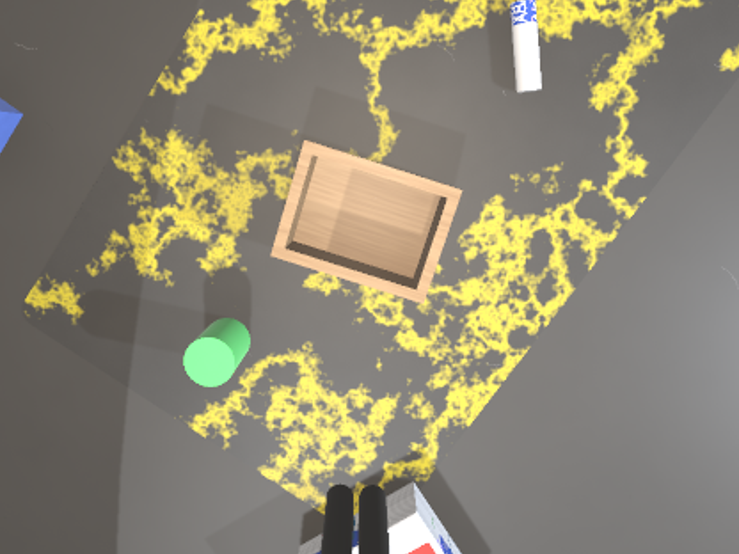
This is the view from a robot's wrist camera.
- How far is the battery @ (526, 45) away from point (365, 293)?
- 17.5 cm
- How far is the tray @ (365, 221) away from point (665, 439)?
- 24.3 cm
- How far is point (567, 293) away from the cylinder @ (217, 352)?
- 21.9 cm
